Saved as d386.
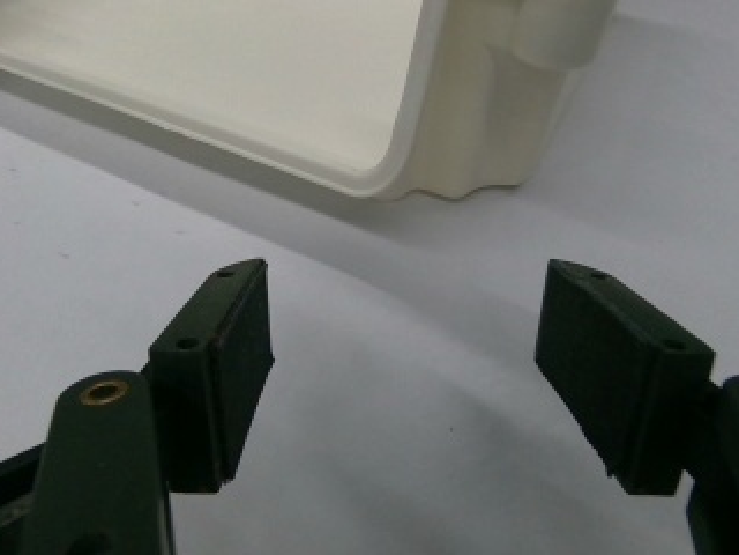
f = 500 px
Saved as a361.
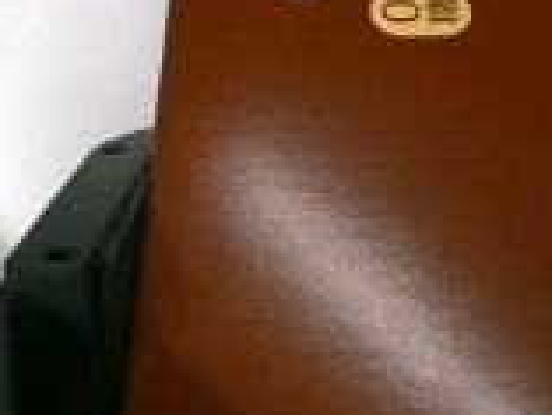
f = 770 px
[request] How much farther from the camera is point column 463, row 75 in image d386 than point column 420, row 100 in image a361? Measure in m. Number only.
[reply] 0.027
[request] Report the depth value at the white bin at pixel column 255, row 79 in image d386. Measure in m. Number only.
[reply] 0.207
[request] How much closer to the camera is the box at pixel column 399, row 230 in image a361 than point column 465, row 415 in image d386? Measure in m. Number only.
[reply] 0.036
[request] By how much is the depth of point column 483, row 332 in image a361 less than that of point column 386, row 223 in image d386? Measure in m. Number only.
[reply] 0.080
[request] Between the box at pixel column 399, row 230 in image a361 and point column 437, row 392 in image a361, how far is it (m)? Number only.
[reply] 0.018
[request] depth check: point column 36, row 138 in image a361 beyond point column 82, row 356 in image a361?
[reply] yes
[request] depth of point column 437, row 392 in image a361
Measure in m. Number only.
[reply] 0.074
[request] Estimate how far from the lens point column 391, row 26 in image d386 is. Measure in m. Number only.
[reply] 0.231
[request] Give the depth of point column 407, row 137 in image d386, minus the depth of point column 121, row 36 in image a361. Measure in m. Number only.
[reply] -0.053
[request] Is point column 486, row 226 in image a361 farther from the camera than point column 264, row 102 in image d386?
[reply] no
